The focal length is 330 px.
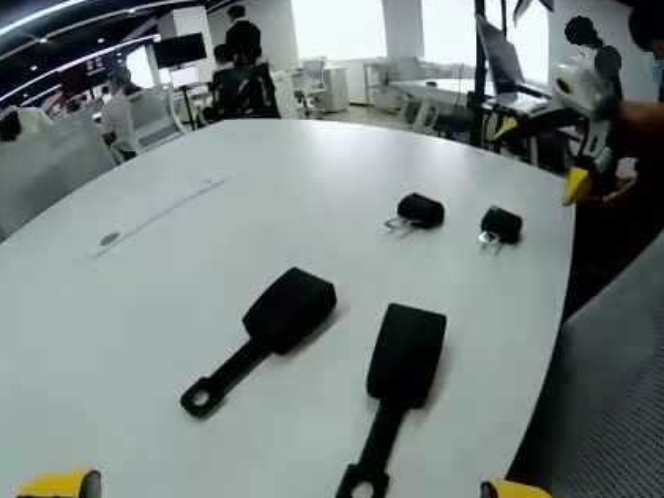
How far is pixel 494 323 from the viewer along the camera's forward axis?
10.38 inches

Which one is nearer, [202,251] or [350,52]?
[202,251]

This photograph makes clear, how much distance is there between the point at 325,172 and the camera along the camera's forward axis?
0.533 metres

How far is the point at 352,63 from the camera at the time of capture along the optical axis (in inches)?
151.31

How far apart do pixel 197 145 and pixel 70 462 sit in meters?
0.768

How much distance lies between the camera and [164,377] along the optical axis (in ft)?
0.779

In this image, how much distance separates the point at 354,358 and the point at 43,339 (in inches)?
14.45

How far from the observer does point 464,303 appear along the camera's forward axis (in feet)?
0.935

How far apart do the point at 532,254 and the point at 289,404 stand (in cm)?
31.1

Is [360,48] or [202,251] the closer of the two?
[202,251]

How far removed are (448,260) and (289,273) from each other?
0.166 metres

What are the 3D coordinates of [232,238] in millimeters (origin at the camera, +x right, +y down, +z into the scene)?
(-120, -15, 396)

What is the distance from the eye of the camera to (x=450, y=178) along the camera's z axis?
49.7cm

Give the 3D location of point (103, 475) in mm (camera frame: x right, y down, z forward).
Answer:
(-170, 162, 162)

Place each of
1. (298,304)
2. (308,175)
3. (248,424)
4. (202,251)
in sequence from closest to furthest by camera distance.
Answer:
(248,424) < (298,304) < (202,251) < (308,175)

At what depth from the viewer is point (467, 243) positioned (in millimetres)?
358

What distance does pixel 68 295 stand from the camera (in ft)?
1.134

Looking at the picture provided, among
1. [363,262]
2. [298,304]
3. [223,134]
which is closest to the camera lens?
[298,304]

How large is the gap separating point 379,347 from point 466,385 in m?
0.074

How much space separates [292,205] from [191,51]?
3.538 meters

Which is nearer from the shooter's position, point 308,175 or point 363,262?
point 363,262

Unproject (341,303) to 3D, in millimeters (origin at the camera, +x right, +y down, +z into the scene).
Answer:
(9, 48, 294)

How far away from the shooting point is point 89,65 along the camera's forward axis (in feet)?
8.051
